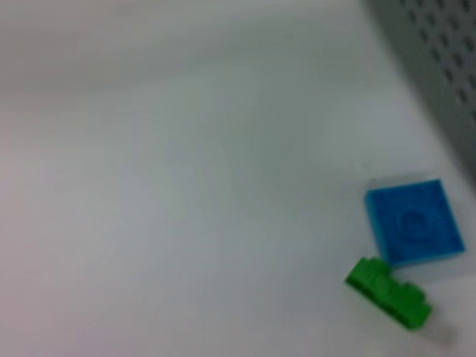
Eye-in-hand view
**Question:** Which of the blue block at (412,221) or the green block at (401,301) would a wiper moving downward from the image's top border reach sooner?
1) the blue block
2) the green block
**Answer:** 1) the blue block

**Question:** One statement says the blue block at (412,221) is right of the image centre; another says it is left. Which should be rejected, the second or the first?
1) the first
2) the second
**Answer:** 2) the second

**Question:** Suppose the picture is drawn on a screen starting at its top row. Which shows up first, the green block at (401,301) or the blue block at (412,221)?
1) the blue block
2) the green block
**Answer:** 1) the blue block

